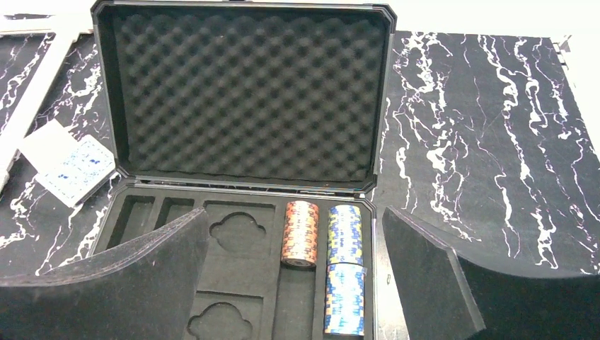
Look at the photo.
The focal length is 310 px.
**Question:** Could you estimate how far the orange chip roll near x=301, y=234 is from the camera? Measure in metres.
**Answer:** 0.341

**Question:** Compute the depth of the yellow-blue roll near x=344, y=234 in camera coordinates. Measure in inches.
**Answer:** 13.4

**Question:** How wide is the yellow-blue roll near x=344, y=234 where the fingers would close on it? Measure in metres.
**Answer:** 0.036

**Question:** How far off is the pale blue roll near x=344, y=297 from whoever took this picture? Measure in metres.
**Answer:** 0.308

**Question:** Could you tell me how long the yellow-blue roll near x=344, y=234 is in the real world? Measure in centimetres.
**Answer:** 6.5

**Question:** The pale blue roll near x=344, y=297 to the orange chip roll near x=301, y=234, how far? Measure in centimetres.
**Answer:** 7.8

